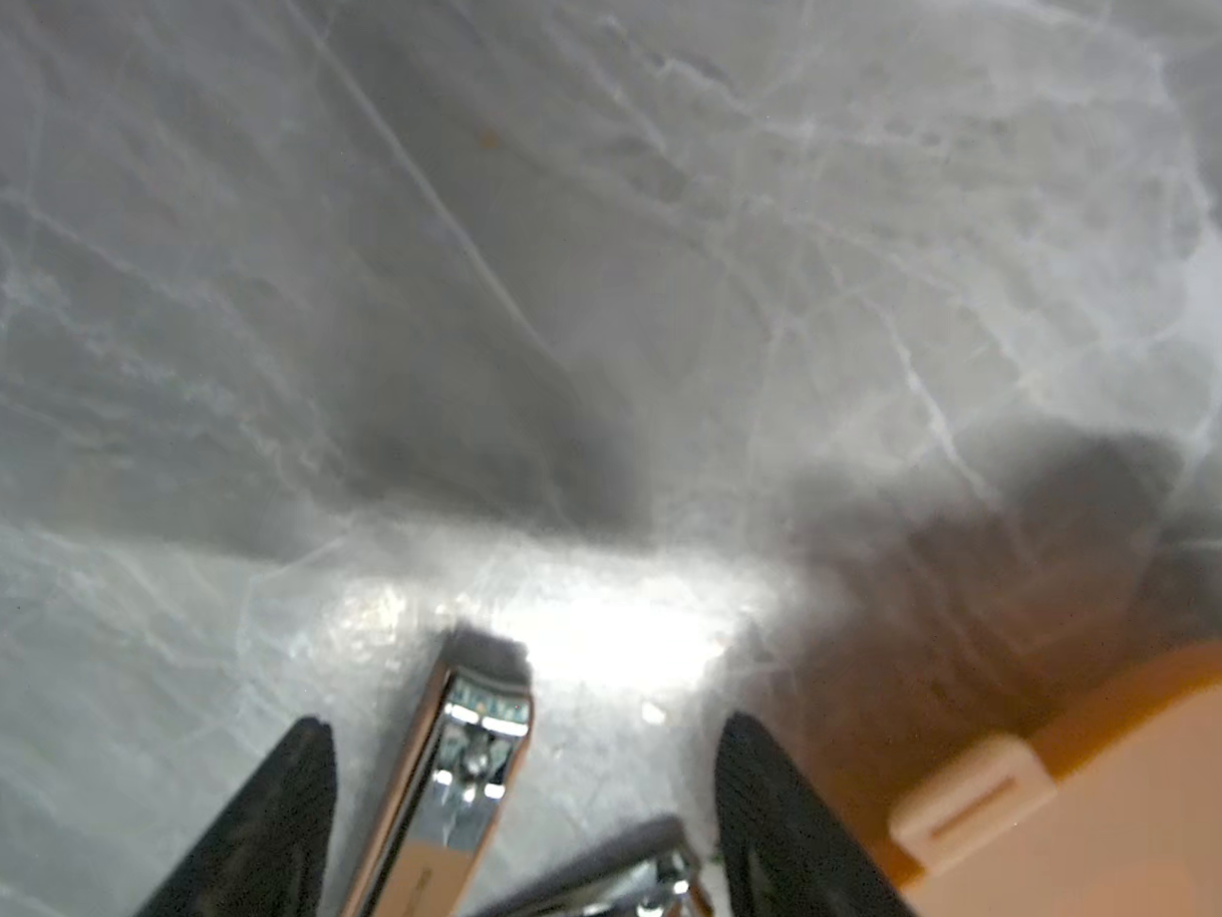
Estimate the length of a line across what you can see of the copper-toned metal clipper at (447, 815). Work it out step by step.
True size ≈ 2.1 cm
Edges: (386, 792), (493, 833)
Apparent size = √((493 - 386)² + (833 - 792)²) = 115 px
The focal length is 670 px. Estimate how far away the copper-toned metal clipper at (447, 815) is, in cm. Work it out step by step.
Distance = focal length · true size / apparent size = 670 · 2.1 / 115 = 12.2 cm
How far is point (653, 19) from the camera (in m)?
0.100
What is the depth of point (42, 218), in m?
0.105
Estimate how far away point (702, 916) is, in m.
0.133
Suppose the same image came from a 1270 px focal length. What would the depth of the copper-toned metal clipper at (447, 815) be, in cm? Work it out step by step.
Distance = focal length · true size / apparent size = 1270 · 2.1 / 115 = 23.2 cm
